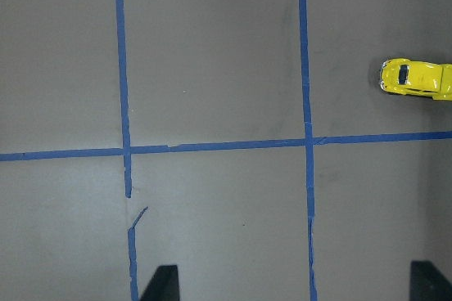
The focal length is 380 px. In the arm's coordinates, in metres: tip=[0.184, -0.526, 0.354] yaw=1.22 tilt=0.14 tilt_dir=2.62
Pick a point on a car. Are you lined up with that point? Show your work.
Car: pixel (422, 79)
Spot straight below the gripper: (267, 184)
Gap right in the picture ≈ 0.195 m
Gap up in the picture ≈ 0.131 m
Picture right, in the arm's axes = (cos(yaw), sin(yaw)) = (cos(1.22), sin(1.22)) = (0.344, 0.939)
Picture up, in the arm's axes = (-sin(yaw), cos(yaw)) = (-0.939, 0.344)
Move = gap right × picture right + gap up × picture up = 0.195 × (0.344, 0.939) + 0.131 × (-0.939, 0.344) = (-0.056, 0.228) m
Target = tip + move = (0.184, -0.526) + (-0.056, 0.228) = (0.128, -0.298) m
Distance to move = √((-0.056)² + 0.228²) = 0.235 m
Lined up (within 0.02 m)? 0.235 ≥ 0.02, so no
